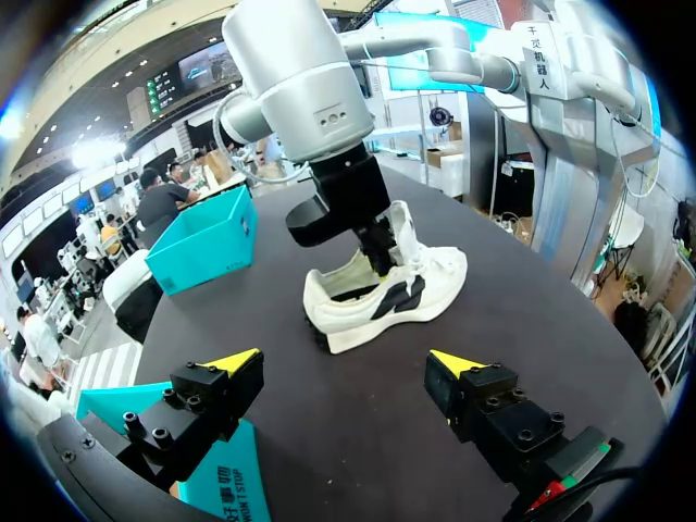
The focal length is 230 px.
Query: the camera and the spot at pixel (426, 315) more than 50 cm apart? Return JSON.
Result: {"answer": false}
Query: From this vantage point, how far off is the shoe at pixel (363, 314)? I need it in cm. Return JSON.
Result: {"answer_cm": 30.2}
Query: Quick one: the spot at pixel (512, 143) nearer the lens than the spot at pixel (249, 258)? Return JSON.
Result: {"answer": false}
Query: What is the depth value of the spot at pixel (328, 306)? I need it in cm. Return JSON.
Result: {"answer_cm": 30.0}
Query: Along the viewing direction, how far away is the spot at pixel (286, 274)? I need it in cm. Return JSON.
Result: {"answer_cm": 51.1}
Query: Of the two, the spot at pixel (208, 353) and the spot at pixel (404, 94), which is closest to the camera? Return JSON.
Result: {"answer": "spot at pixel (208, 353)"}
